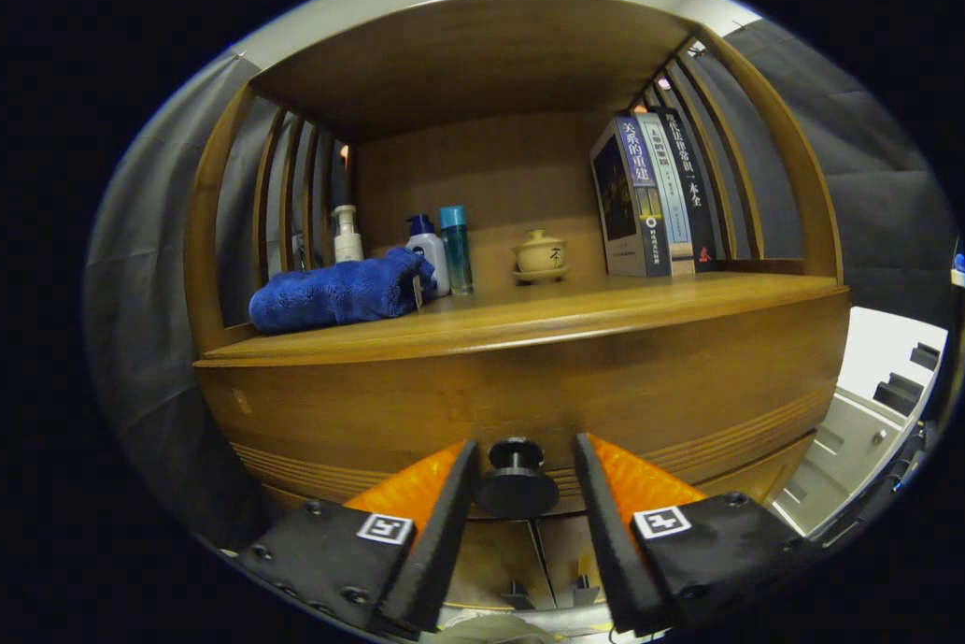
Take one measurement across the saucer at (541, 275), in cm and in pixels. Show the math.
True span ≈ 7.2 cm
Edges: (516, 277), (566, 272)
Apparent span = √((566 − 516)² + (277 − 272)²) = 50 px
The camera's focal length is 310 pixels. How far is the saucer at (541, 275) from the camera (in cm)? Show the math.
Distance = focal length × true span ÷ apparent span = 310 × 7.2 ÷ 50 = 44.6 cm
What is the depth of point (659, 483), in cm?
8.7
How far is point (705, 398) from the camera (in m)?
0.151
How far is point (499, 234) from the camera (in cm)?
49.3
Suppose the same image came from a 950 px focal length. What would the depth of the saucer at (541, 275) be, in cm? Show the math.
Distance = focal length × true span ÷ apparent span = 950 × 7.2 ÷ 50 = 136.8 cm
